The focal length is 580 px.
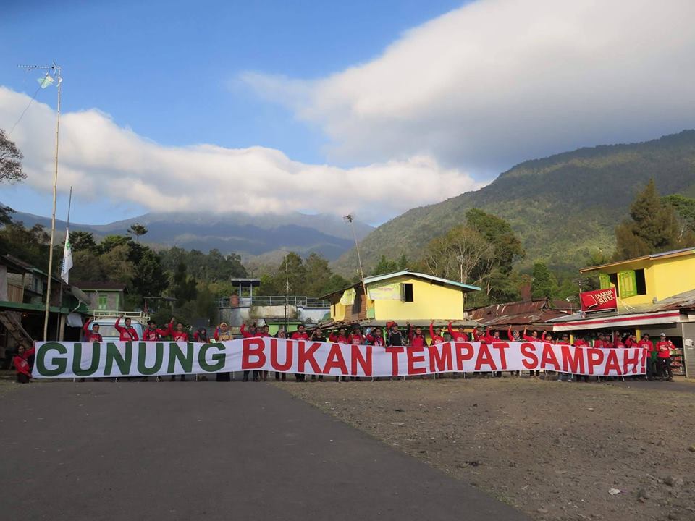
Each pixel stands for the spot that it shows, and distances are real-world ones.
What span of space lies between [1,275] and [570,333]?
2995cm

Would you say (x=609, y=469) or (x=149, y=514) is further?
(x=609, y=469)

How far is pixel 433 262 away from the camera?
6506cm

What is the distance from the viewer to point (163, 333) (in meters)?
18.0

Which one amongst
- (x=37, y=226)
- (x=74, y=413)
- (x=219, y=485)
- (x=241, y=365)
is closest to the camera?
(x=219, y=485)

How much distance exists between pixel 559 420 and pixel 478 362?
378 inches

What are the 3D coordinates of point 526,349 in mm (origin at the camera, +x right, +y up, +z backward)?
(6115, -3026, -19906)

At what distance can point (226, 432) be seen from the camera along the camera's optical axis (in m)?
8.27

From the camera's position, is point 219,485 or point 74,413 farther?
point 74,413

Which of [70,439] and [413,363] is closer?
[70,439]

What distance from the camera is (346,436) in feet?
26.8

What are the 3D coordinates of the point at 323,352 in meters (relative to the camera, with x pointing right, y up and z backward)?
(-0.74, -2.83, -17.86)

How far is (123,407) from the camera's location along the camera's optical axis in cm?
1059

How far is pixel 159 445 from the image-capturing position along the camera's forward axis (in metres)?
7.29

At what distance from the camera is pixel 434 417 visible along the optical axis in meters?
10.3

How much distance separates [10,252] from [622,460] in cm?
4943

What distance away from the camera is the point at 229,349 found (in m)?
17.2

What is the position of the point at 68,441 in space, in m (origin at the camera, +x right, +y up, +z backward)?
(-3.58, -2.32, -7.48)

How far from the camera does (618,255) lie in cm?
5684

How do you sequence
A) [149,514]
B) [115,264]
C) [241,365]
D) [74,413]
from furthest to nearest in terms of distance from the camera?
[115,264] → [241,365] → [74,413] → [149,514]

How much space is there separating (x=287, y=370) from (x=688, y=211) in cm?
6355

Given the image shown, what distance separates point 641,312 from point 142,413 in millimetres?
21147

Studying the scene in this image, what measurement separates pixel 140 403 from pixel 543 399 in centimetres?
866
